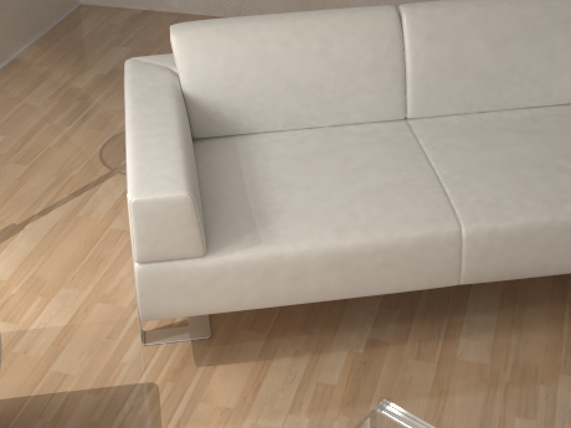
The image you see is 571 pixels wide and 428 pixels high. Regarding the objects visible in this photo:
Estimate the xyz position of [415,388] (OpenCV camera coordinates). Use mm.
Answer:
(347, 457, 3054)

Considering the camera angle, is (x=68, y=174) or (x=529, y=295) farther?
(x=68, y=174)

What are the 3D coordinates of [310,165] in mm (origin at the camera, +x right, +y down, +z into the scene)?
(75, -144, 3258)

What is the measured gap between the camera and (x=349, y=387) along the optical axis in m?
3.07

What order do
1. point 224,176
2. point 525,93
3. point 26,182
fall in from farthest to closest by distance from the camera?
point 26,182
point 525,93
point 224,176

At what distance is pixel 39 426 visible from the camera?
2.97 m

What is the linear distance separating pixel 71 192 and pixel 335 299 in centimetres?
129

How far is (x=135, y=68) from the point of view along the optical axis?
345 centimetres

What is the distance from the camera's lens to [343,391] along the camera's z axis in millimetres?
3053

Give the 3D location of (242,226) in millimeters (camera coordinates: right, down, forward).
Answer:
(-117, 31, 3018)

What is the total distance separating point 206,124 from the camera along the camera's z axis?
340 cm

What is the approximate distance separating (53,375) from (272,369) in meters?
0.60

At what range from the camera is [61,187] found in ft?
13.0

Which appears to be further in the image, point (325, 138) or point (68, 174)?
point (68, 174)

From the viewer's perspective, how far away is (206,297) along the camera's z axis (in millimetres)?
2991

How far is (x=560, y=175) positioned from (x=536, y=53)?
0.49 meters

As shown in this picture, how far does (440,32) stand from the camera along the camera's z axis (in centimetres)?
341

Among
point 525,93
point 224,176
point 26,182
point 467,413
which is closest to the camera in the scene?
point 467,413

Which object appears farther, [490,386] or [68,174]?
[68,174]

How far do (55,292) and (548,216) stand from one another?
4.94 ft

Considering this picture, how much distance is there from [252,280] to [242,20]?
856 millimetres

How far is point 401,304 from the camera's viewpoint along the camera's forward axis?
336cm

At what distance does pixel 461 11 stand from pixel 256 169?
0.83m
